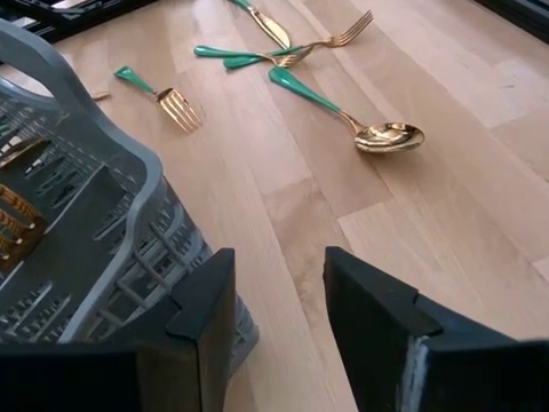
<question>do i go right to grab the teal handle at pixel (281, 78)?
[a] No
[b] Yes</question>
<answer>b</answer>
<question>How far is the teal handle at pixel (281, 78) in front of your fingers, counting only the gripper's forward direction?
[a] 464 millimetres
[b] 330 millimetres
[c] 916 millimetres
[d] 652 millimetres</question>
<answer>b</answer>
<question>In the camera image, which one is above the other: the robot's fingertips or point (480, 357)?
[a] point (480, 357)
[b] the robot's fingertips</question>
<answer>b</answer>
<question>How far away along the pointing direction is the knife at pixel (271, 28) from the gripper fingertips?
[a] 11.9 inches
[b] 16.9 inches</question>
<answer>b</answer>
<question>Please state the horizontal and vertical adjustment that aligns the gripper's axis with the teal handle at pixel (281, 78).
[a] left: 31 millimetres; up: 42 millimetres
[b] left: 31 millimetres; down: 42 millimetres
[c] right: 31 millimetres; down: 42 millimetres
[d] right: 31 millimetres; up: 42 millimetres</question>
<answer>d</answer>
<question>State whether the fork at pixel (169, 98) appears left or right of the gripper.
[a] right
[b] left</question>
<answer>b</answer>
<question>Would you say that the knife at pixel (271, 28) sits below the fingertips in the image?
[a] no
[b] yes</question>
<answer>a</answer>
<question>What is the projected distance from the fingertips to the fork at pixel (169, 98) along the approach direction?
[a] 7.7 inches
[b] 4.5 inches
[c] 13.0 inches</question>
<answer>c</answer>
